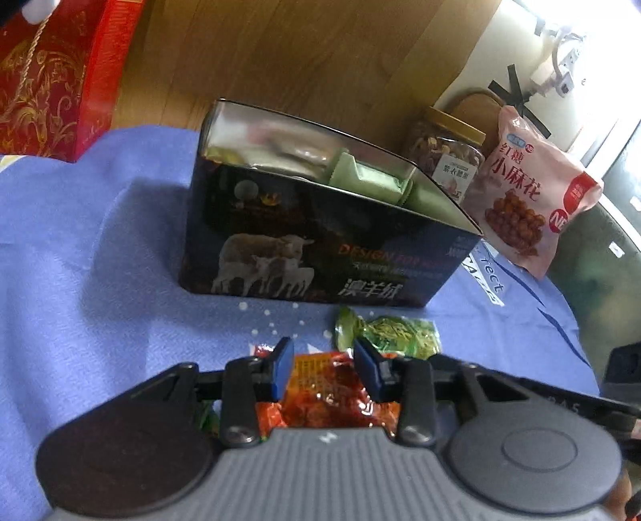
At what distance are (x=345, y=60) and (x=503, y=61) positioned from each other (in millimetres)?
277

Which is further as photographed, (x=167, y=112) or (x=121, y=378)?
(x=167, y=112)

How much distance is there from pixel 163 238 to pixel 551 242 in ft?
1.818

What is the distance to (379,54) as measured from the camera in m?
0.304

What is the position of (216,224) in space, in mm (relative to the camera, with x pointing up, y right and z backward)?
(24, -54, -137)

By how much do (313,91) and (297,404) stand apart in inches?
14.11

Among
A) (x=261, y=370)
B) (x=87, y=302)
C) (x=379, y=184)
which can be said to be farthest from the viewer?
(x=379, y=184)

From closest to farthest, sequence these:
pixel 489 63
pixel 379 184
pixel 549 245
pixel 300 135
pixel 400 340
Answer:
pixel 400 340
pixel 300 135
pixel 379 184
pixel 489 63
pixel 549 245

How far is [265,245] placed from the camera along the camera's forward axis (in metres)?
0.154

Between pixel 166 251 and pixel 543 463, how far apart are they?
206mm

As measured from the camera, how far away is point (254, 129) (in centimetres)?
22.5

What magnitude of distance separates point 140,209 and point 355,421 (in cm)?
19.7

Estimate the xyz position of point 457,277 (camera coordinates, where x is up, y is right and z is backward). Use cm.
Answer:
(-0.3, 14.8, -31.8)

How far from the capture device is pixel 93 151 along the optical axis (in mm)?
204

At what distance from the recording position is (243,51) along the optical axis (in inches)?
10.53

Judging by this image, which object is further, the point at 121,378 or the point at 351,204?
the point at 351,204

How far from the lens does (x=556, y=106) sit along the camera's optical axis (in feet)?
1.320

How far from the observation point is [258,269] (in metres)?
0.165

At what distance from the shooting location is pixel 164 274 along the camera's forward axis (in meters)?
0.160

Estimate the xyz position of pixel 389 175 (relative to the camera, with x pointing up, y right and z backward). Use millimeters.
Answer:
(101, 63, -288)

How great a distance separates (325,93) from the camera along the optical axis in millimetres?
338

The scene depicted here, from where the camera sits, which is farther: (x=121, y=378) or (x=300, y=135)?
(x=300, y=135)

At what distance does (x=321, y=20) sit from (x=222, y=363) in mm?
366
